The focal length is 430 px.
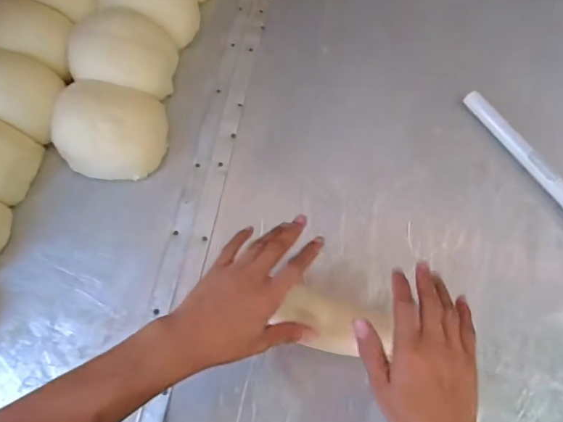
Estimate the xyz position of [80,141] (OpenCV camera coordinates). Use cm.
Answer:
(-24.1, -8.4, 51.1)

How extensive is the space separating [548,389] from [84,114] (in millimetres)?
597

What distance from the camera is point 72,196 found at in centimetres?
52.3

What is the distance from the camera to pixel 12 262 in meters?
0.502

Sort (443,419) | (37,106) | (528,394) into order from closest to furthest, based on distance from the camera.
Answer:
(443,419)
(528,394)
(37,106)

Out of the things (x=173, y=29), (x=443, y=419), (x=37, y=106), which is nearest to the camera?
(x=443, y=419)

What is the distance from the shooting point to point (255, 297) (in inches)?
14.45

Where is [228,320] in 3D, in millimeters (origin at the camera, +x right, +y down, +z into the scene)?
(-43, 87, 349)

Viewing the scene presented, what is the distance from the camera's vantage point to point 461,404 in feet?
1.120

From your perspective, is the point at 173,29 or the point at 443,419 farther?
the point at 173,29

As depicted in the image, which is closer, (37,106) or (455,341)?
(455,341)

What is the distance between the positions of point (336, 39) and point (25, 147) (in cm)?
44.5

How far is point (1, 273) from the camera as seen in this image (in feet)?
1.633

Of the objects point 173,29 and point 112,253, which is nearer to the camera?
point 112,253

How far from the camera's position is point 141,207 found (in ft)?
1.731

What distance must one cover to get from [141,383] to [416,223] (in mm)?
353

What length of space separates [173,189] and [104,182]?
8.4cm

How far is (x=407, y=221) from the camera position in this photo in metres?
0.524

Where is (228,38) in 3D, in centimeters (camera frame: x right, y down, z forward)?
(-7.8, -25.7, 62.1)

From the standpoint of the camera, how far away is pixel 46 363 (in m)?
0.464

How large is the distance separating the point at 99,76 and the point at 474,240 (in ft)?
1.641

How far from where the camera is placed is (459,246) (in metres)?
0.511

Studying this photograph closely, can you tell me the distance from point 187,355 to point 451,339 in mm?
219
